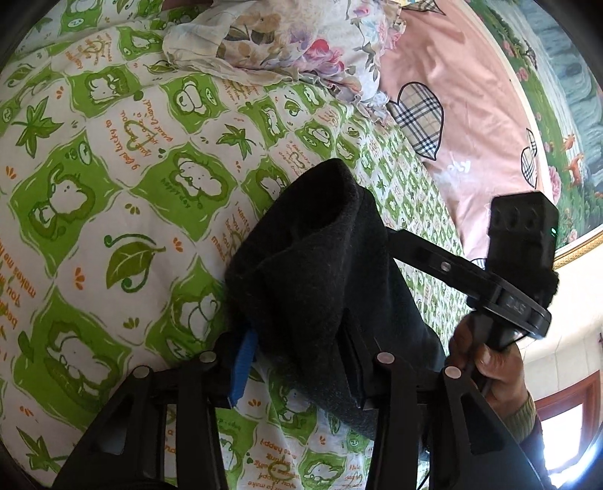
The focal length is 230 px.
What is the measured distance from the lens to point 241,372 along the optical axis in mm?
76

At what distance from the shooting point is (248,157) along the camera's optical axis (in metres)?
0.131

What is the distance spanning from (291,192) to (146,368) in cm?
11.3

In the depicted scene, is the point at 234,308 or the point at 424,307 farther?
the point at 424,307

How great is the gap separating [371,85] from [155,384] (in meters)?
0.445

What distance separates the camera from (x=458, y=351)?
0.162 meters

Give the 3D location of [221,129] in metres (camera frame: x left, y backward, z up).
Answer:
(0.045, -0.119, 0.074)

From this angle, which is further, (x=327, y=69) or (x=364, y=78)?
(x=364, y=78)

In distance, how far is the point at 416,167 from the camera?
1.438 feet

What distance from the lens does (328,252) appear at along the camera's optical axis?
0.092 meters

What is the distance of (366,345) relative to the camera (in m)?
0.084

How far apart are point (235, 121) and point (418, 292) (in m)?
0.330

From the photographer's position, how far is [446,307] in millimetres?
458

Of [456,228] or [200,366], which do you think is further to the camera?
[456,228]

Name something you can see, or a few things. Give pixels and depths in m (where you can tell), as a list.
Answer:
- floral pillow [301, 42]
- black pants [325, 271]: 0.090 m

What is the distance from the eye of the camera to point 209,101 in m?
0.117

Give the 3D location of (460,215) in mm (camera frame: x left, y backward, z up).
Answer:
(-450, -516, 104)

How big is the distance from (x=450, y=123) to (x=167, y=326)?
60.4 centimetres
